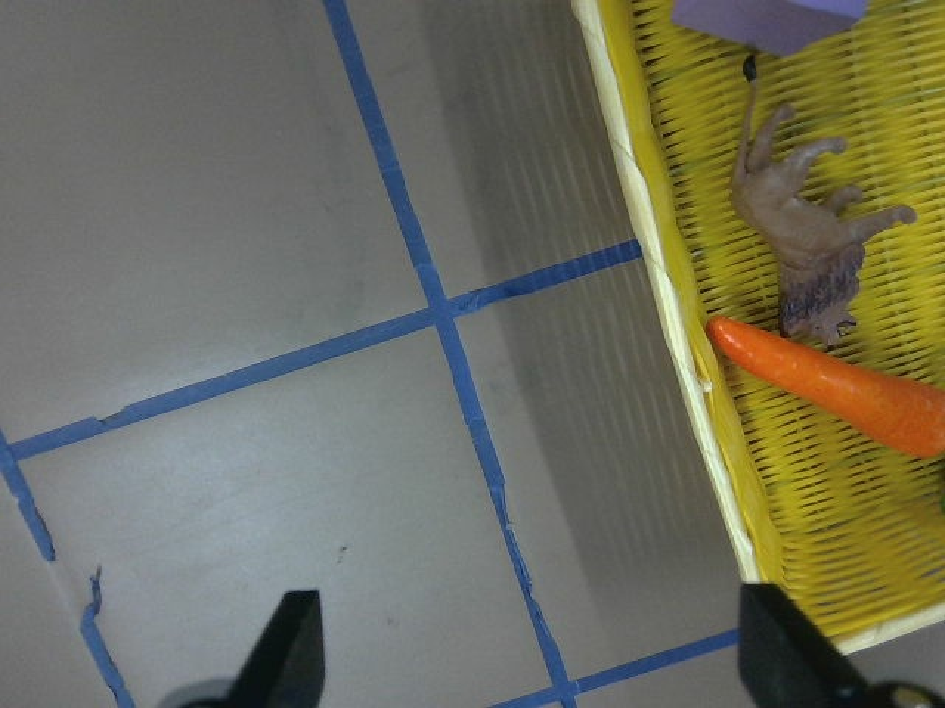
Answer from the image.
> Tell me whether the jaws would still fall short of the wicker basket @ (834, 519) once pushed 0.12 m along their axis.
yes
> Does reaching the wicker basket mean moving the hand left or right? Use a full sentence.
The wicker basket is positioned to the gripper's right.
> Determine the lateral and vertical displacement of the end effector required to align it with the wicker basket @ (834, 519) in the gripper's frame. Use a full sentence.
Shift 0.182 m right and 0.053 m down.
